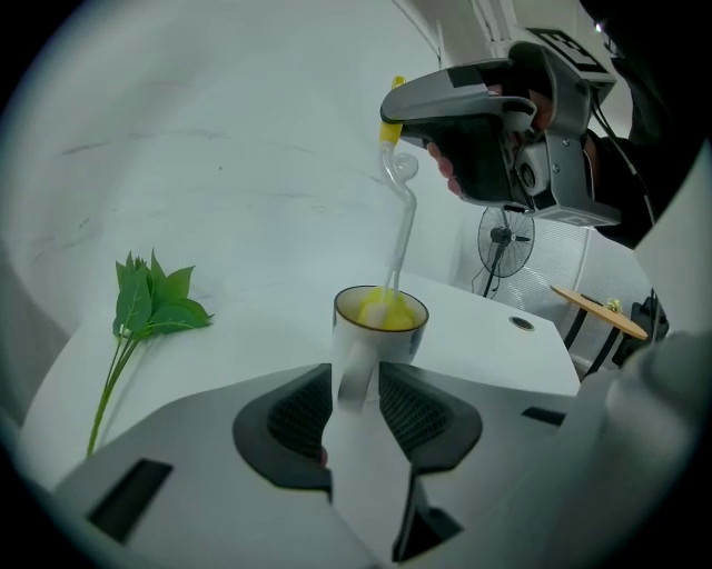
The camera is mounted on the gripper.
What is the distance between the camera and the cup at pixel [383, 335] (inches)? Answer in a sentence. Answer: The range from the camera to the cup at pixel [383, 335] is 4.4 inches.
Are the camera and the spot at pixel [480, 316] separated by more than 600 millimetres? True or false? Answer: false
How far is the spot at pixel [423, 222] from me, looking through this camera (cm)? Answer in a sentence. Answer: Looking through the camera, the spot at pixel [423, 222] is about 83.4 centimetres away.
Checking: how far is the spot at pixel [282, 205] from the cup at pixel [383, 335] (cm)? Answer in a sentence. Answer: A straight line from the spot at pixel [282, 205] to the cup at pixel [383, 335] would be 36.1 centimetres long.
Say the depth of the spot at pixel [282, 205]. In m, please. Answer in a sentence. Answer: The spot at pixel [282, 205] is at a depth of 0.338 metres.
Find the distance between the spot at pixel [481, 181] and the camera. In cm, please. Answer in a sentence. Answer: In this image, the depth of the spot at pixel [481, 181] is roughly 11.0 centimetres.
